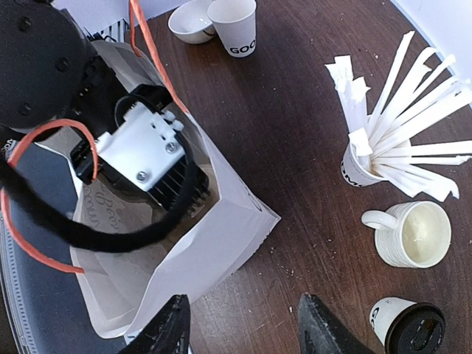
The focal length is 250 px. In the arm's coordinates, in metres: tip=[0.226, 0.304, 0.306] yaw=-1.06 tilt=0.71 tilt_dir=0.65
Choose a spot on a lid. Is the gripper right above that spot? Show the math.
Lid: pixel (415, 332)
Going straight down, the gripper lands at: (268, 263)
Error right in the image ≈ 0.181 m
Error up in the image ≈ -0.097 m
Image right, in the arm's axes = (cos(yaw), sin(yaw)) = (cos(-1.06), sin(-1.06)) = (0.489, -0.872)
Image up, in the arm's axes = (-sin(yaw), cos(yaw)) = (0.872, 0.489)
Move = error right * image right + error up * image up = 0.181 * (0.489, -0.872) + (-0.097) * (0.872, 0.489) = (0.004, -0.205) m
Target = tip + move = (0.226, 0.304) + (0.004, -0.205) = (0.230, 0.099) m
Length of the move = sqrt(0.004^2 + (-0.205)^2) = 0.205 m
Lined up (within 0.02 m)? 0.205 >= 0.02, so no
